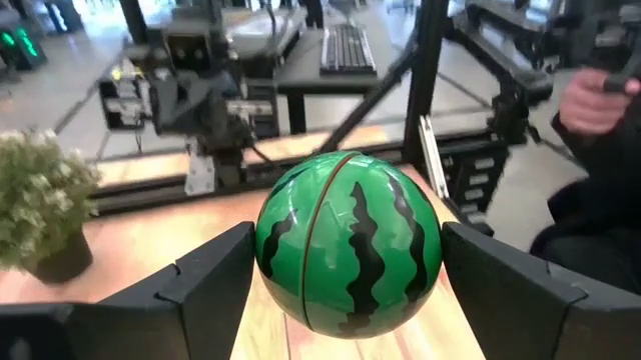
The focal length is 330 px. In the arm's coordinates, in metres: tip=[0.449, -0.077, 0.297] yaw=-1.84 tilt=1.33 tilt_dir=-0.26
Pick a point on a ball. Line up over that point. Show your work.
Ball: at (349, 245)
Where the gripper would land: (352, 239)
Offset right in the picture ≈ -0.003 m
Offset up in the picture ≈ -0.019 m
Picture right, in the arm's axes = (cos(yaw), sin(yaw)) = (cos(-1.84), sin(-1.84)) = (-0.266, -0.964)
Picture up, in the arm's axes = (-sin(yaw), cos(yaw)) = (0.964, -0.266)
Move = offset right × picture right + offset up × picture up = -0.003 × (-0.266, -0.964) + (-0.019) × (0.964, -0.266) = (-0.018, 0.008) m
Goal = tip + move = (0.449, -0.077) + (-0.018, 0.008) = (0.431, -0.069) m
Length of the move = √((-0.018)² + 0.008²) = 0.01970 m
Lined up already (within 0.02 m)? 0.01970 < 0.02, so yes
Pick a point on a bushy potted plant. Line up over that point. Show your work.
Bushy potted plant: at (46, 204)
Where the gripper would land: (352, 239)
Offset right in the picture ≈ -0.324 m
Offset up in the picture ≈ 0.202 m
Picture right, in the arm's axes = (cos(yaw), sin(yaw)) = (cos(-1.84), sin(-1.84)) = (-0.266, -0.964)
Picture up, in the arm's axes = (-sin(yaw), cos(yaw)) = (0.964, -0.266)
Move = offset right × picture right + offset up × picture up = -0.324 × (-0.266, -0.964) + 0.202 × (0.964, -0.266) = (0.281, 0.259) m
Goal = tip + move = (0.449, -0.077) + (0.281, 0.259) = (0.730, 0.182) m
Length of the move = √(0.281² + 0.259²) = 0.382 m
Lined up already (within 0.02 m)? 0.382 ≥ 0.02, so no
